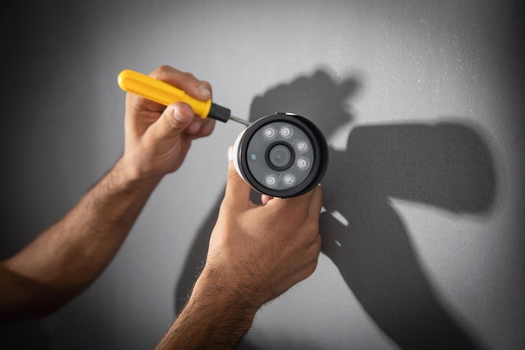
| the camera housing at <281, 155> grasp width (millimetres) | 78 |
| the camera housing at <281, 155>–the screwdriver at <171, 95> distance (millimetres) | 139 |
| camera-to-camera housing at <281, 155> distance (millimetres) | 450 |
